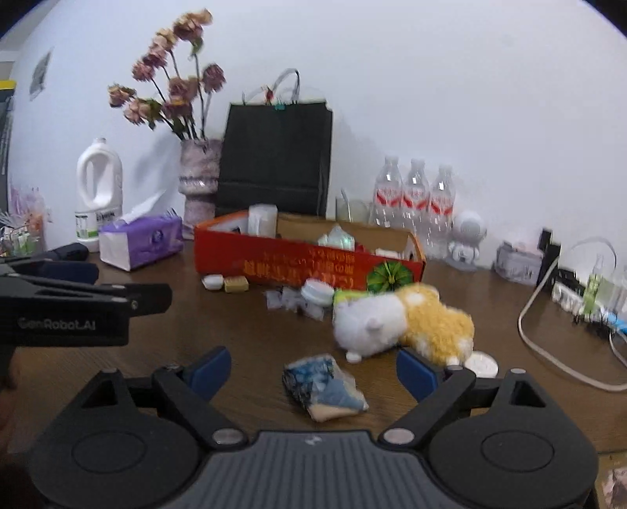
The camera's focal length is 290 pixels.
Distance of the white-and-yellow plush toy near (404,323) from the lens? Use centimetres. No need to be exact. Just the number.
26

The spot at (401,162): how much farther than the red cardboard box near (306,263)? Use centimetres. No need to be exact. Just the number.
25

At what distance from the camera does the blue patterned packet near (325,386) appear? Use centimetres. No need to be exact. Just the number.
20

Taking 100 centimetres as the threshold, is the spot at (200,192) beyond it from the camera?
Nope.

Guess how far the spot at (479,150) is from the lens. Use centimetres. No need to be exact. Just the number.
56

